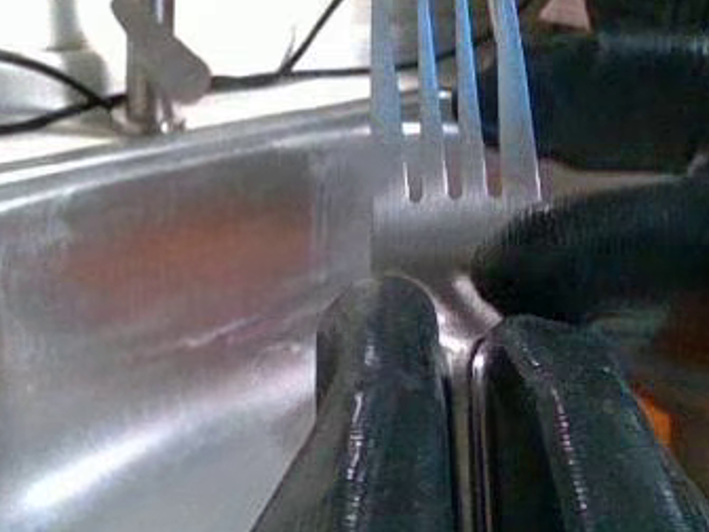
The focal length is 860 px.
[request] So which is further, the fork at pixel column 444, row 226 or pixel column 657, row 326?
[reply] the fork at pixel column 444, row 226
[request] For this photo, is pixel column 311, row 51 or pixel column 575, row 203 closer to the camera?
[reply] pixel column 575, row 203
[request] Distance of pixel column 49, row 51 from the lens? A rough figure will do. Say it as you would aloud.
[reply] fifty-three centimetres
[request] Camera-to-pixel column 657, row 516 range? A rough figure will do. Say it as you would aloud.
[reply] six centimetres
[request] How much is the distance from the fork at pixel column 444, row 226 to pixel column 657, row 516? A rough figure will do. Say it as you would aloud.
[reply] seven centimetres
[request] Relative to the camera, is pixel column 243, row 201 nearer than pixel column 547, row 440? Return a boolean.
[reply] false
